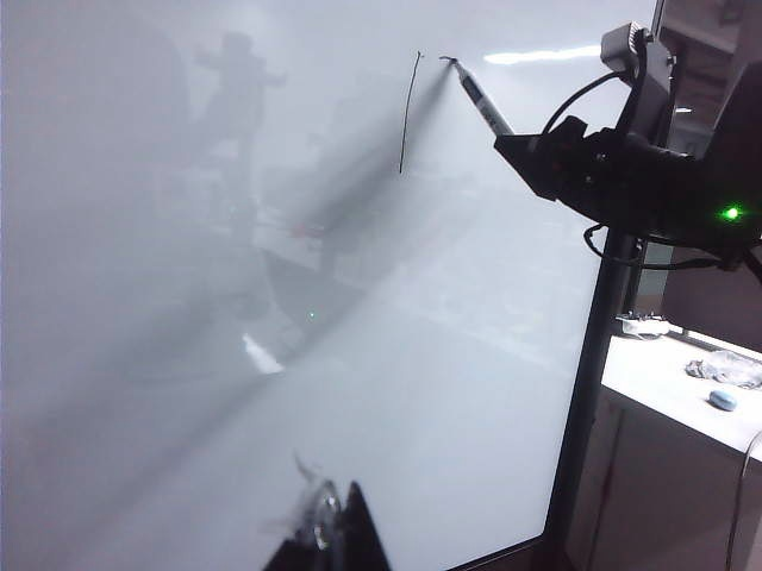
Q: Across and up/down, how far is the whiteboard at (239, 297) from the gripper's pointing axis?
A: left by 11.5 cm / down by 13.9 cm
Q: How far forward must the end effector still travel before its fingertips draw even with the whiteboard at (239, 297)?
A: 30.9 cm
